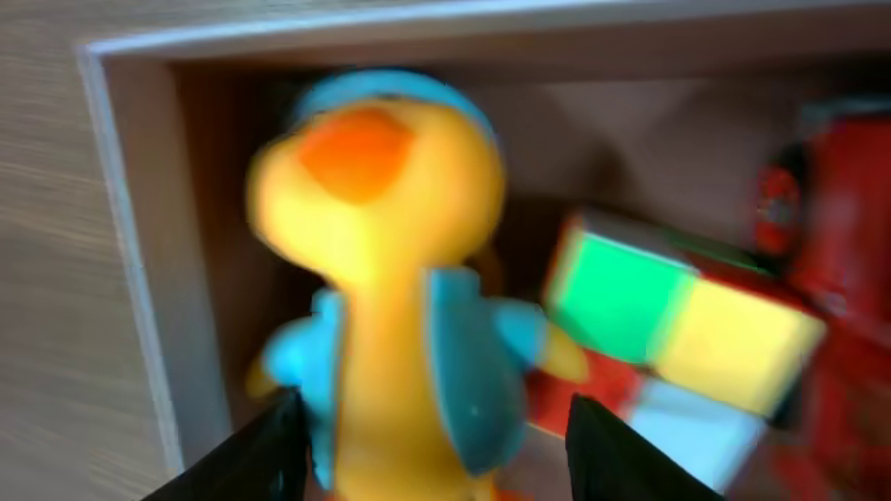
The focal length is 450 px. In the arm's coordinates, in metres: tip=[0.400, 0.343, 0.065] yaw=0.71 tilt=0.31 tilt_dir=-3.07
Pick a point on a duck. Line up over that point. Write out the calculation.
Duck: at (376, 187)
Where the gripper would land: (440, 414)
Error right in the image ≈ -0.012 m
Error up in the image ≈ 0.047 m
Image right, in the arm's axes = (cos(yaw), sin(yaw)) = (cos(0.71), sin(0.71)) = (0.758, 0.652)
Image up, in the arm's axes = (-sin(yaw), cos(yaw)) = (-0.652, 0.758)
Move = error right × image right + error up × image up = -0.012 × (0.758, 0.652) + 0.047 × (-0.652, 0.758) = (-0.040, 0.028) m
Target = tip + move = (0.400, 0.343) + (-0.040, 0.028) = (0.360, 0.371) m
Length of the move = √((-0.040)² + 0.028²) = 0.049 m
Lined up to begin with (within 0.02 m)? 0.049 ≥ 0.02, so no
